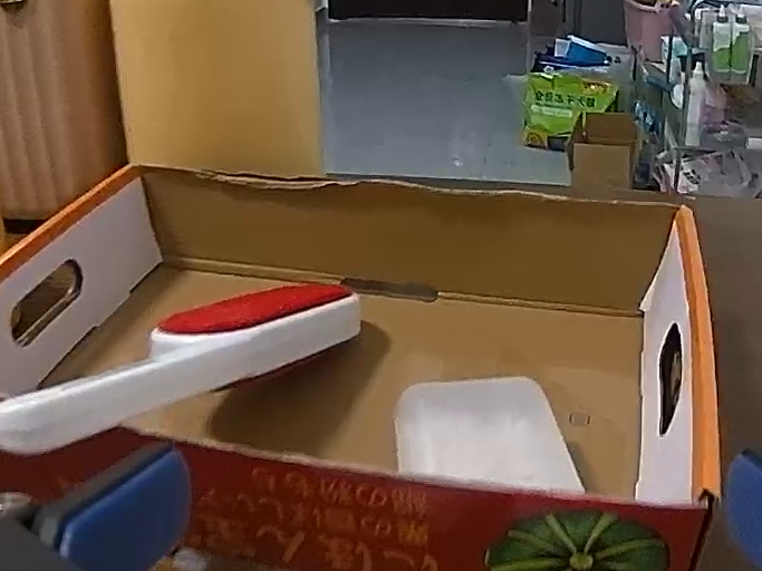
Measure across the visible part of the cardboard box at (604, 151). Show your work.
Physical span ≈ 18.1 cm
Endpoints: (569, 151), (637, 151)
Span in the image = 637 - 569 = 68 px
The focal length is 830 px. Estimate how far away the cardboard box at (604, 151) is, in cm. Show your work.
Distance from the camera = focal length × physical span / span in the image = 830 × 18.1 / 68 = 220.9 cm
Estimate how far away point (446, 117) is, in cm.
328.5
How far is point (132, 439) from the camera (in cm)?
26.5
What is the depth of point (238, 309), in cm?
36.5
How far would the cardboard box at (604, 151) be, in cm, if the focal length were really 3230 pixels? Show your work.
Distance from the camera = focal length × physical span / span in the image = 3230 × 18.1 / 68 = 859.8 cm
